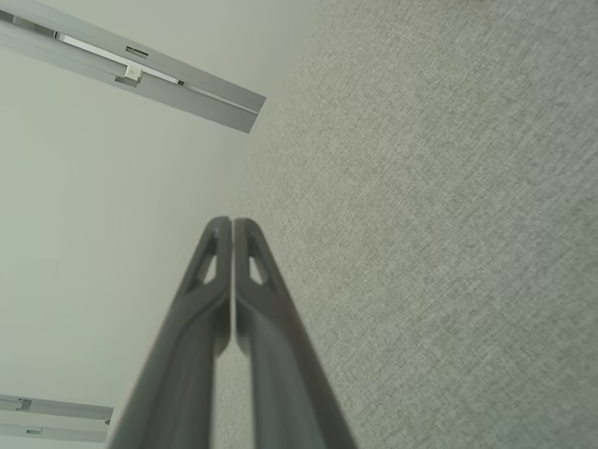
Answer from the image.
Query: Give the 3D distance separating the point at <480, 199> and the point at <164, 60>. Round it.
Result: 60 centimetres
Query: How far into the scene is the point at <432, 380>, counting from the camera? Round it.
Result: 18 centimetres
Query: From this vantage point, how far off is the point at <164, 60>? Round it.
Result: 64 centimetres
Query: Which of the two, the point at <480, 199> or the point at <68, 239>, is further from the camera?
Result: The point at <68, 239>
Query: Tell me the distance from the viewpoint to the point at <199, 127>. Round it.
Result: 73 centimetres
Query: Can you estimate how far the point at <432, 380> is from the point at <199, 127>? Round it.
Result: 64 centimetres
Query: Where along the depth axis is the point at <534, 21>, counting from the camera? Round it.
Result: 18 centimetres
